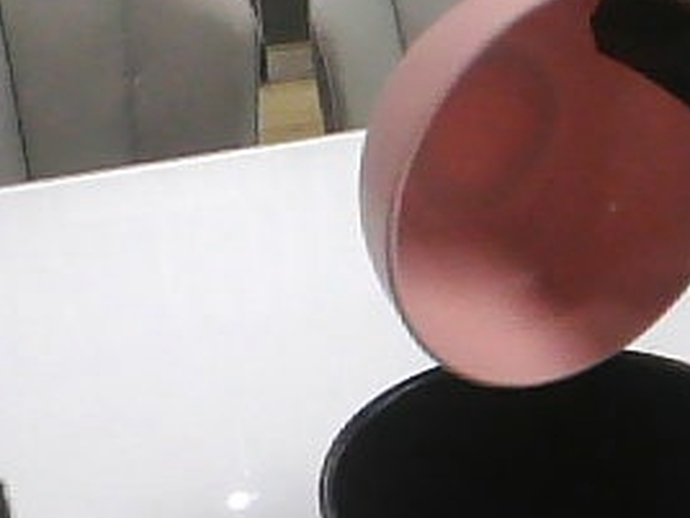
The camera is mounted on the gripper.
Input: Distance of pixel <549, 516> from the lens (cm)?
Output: 51.6cm
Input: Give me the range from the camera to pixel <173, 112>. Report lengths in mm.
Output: 1362mm
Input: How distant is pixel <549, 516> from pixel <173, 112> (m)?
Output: 0.925m
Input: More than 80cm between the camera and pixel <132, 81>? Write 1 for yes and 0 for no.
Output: 1
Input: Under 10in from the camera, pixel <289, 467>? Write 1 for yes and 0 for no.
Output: 0
